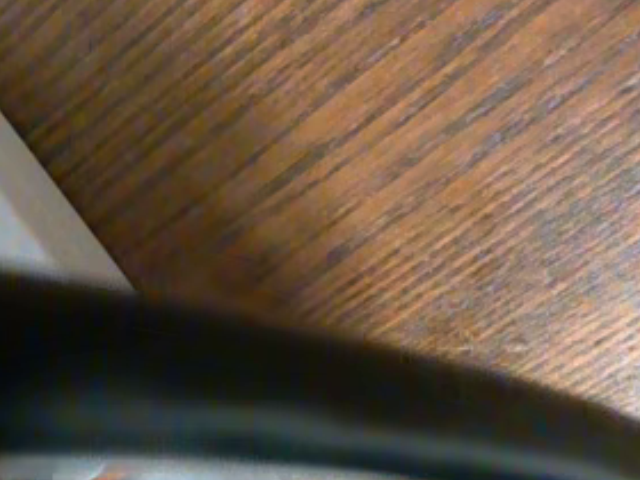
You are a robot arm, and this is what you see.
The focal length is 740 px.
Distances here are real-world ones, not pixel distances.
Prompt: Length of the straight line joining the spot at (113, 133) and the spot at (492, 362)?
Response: Roughly 67 mm.

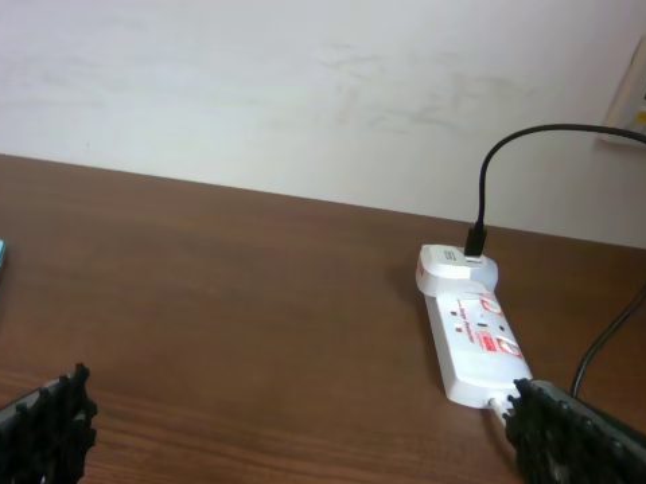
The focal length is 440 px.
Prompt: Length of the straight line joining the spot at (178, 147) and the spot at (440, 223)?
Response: Roughly 380 mm.

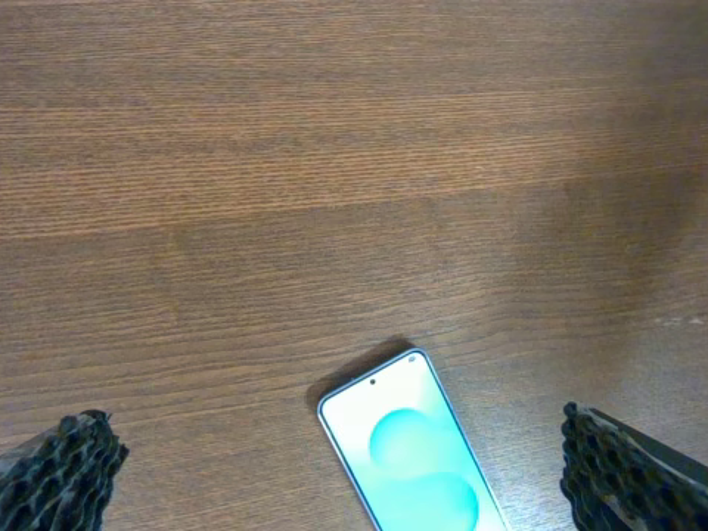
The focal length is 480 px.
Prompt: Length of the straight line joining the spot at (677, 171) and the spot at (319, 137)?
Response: Roughly 246 mm.

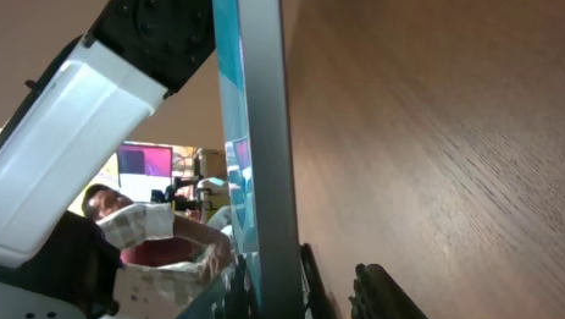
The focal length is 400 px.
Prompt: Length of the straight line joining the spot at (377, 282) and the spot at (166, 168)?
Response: Roughly 2718 mm.

